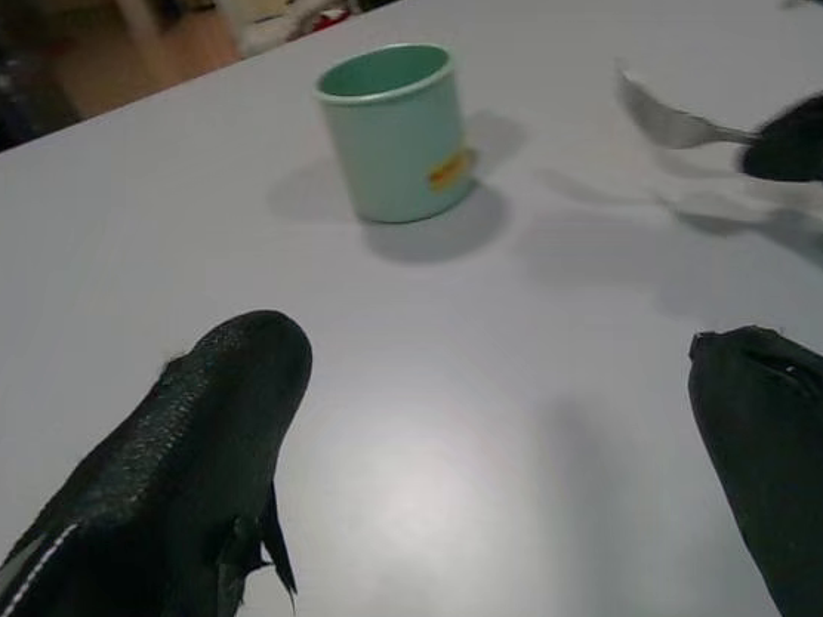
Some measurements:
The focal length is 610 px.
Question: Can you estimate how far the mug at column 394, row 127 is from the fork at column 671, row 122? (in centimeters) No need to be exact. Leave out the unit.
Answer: 14

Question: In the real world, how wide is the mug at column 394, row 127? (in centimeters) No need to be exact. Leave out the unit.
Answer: 7

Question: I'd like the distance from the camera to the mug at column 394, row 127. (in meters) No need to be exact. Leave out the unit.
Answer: 0.31

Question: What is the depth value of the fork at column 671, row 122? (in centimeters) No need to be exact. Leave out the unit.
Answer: 31

